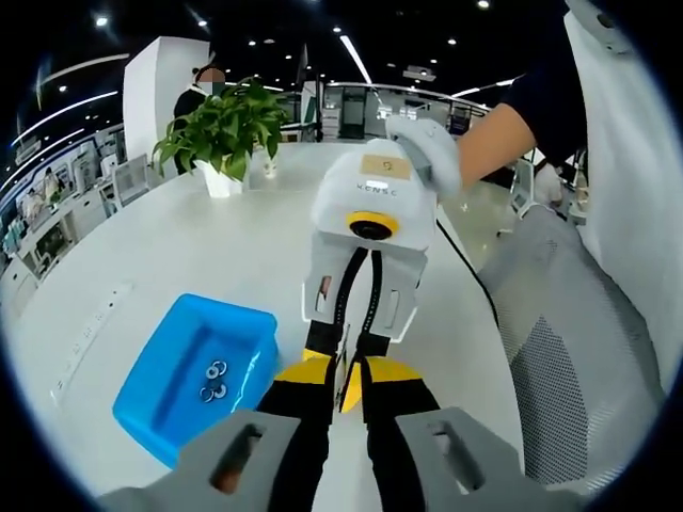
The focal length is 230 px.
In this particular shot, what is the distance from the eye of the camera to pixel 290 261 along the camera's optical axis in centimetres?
34.4

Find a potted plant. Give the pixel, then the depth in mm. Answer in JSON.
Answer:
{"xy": [219, 128], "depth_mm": 397}

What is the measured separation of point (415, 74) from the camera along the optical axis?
385.0 centimetres

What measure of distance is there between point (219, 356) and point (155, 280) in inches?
8.48

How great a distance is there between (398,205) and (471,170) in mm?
159

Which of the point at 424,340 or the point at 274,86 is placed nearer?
the point at 424,340

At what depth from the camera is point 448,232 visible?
0.451 meters

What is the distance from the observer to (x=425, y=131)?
102 millimetres

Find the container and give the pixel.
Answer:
(161, 373)

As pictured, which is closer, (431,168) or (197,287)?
(431,168)

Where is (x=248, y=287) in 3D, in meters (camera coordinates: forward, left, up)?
(0.291, 0.136, -0.042)

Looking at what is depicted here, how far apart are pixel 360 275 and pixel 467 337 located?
0.172m

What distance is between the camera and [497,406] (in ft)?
0.508

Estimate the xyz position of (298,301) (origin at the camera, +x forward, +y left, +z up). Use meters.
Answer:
(0.277, 0.060, -0.056)

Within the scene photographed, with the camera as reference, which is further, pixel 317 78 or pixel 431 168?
pixel 317 78

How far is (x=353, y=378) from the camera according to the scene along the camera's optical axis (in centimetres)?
13.9

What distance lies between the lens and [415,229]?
117 mm

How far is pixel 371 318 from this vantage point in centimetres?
14.9

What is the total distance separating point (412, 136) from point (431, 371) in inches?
8.44
